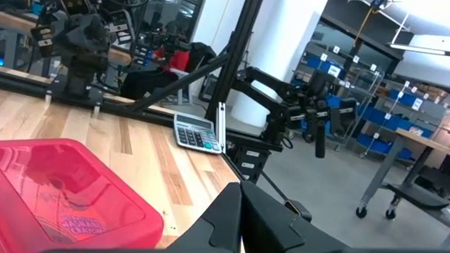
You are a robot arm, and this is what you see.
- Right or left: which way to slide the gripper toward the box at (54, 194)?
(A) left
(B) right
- A
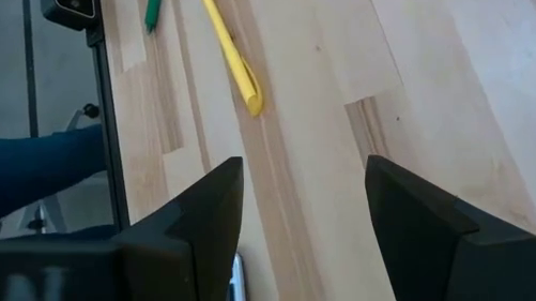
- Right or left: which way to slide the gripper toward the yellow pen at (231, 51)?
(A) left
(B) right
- A
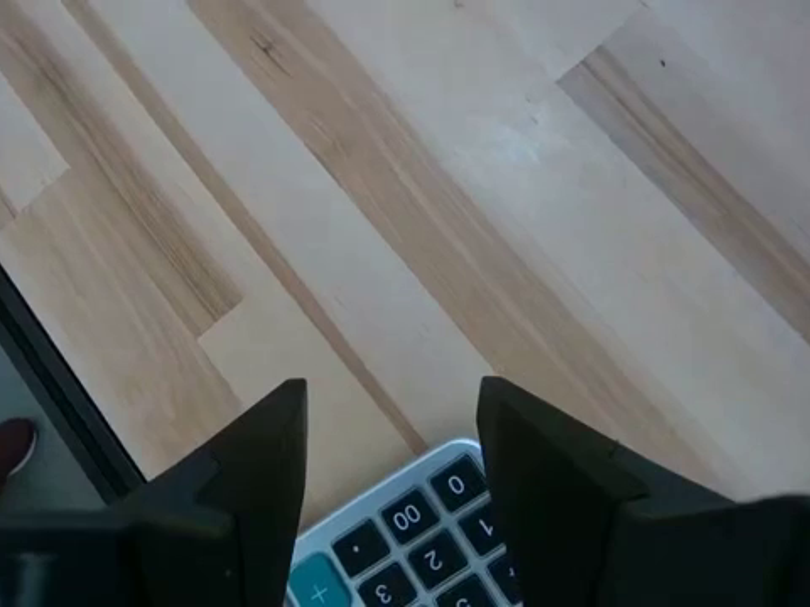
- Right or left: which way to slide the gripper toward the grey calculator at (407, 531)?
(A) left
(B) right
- B
